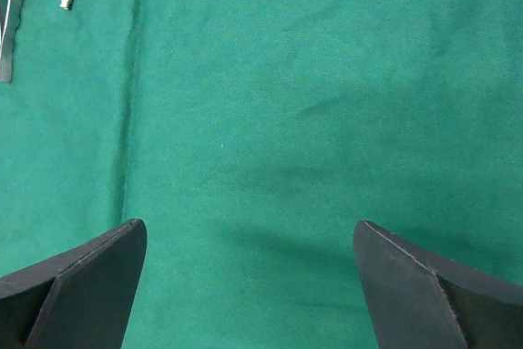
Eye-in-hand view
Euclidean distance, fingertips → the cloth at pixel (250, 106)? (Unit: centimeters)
8.9

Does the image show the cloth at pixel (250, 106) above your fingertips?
yes

